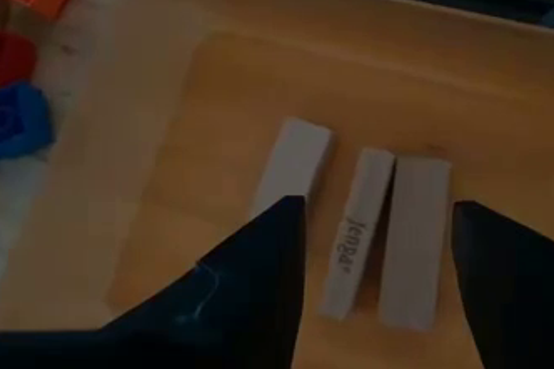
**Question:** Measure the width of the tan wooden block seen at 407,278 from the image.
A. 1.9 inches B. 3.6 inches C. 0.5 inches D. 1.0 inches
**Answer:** D

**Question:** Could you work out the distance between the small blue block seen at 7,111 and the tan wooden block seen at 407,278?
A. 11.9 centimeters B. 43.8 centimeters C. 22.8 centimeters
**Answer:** C

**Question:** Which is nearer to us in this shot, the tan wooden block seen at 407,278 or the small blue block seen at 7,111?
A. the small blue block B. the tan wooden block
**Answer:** B

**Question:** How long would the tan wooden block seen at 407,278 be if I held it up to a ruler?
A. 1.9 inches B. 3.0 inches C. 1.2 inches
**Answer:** B

